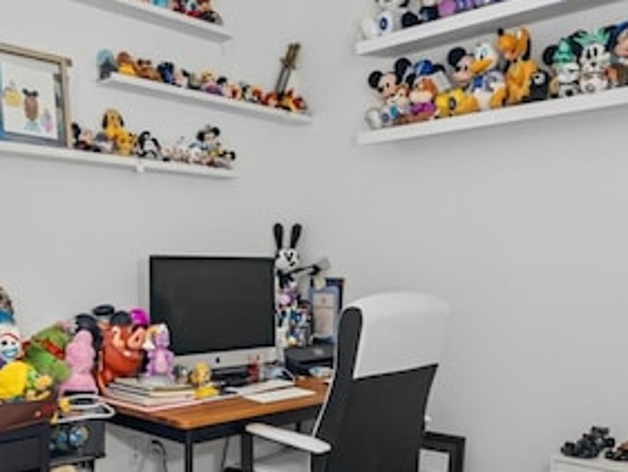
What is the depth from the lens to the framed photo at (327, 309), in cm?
327.7
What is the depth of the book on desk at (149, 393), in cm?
244.5
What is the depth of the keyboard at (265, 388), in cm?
264.8
